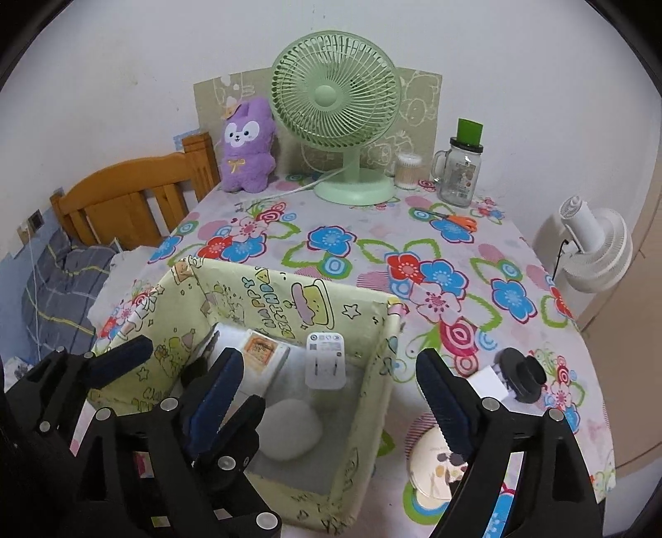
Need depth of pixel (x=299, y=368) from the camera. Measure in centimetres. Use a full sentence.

Pixel (x=299, y=368) has a depth from the camera of 22.7 cm.

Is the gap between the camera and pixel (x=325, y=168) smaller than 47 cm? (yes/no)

no

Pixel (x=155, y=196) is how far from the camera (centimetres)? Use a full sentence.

The distance between the lens and pixel (x=155, y=196) is 62.1 cm.

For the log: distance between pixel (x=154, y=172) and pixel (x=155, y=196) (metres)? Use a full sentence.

Between pixel (x=154, y=172) and pixel (x=155, y=196), the distance is 0.087 m.

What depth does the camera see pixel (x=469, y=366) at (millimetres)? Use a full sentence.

Pixel (x=469, y=366) appears at a camera distance of 229 mm.

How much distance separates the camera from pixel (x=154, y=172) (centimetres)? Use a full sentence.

The camera is separated from pixel (x=154, y=172) by 55.8 cm.

